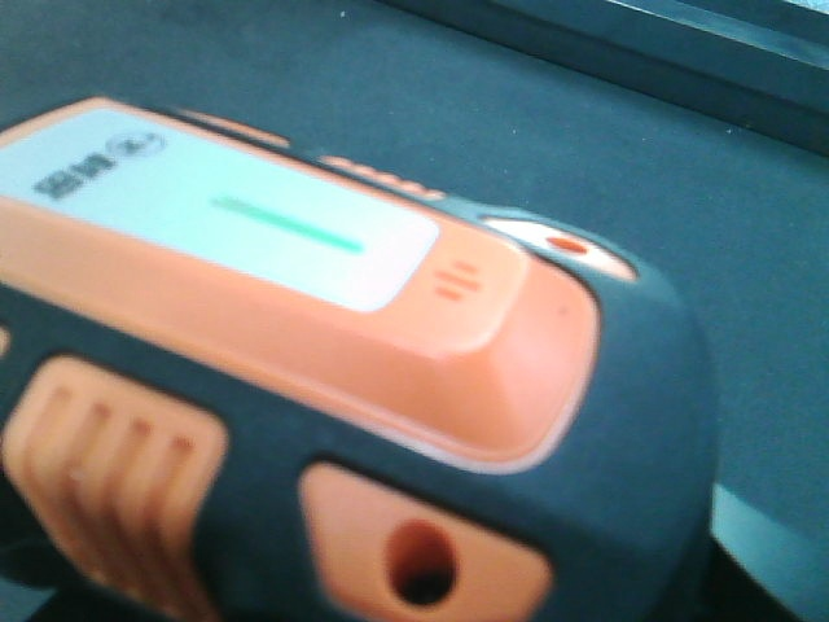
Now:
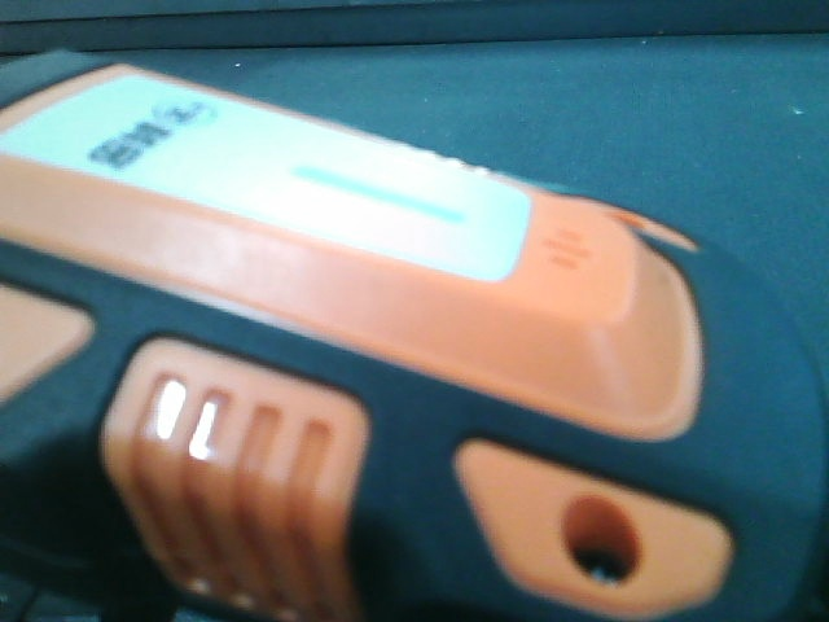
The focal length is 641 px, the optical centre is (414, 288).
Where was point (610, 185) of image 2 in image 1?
hidden
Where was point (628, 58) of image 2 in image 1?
[710, 146]
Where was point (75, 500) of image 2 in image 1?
out of view
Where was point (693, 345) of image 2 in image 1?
moved
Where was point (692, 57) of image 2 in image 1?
[767, 167]
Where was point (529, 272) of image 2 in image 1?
moved
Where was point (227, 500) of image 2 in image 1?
moved
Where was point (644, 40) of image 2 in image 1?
[730, 129]
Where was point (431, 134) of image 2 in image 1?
[511, 178]
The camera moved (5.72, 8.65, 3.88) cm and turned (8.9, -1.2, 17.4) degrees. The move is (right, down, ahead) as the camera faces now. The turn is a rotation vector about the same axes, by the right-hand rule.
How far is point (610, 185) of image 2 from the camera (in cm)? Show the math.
Same point in image 1: hidden, so can't triangulate
Estimated depth: about 39.5 cm
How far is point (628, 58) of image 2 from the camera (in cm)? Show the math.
Same point in image 1: (710, 146)
Lens distortion: small
Corrected for the turn = (710, 146) rotated by (-8.9, 1.2, -17.4) degrees = (676, 164)
Disparity in y = 164 - 58 = 106 px
Pixels from centre = 164 - 288 = -124 px
Depth = (focal length * move down - pixels from centre * move ahead) / disparity = (641 * 8.65 - (-124) * 3.88) / 106 = (5544.65 - (-481.12)) / 106 = 6025.77 / 106 = 56.8 cm
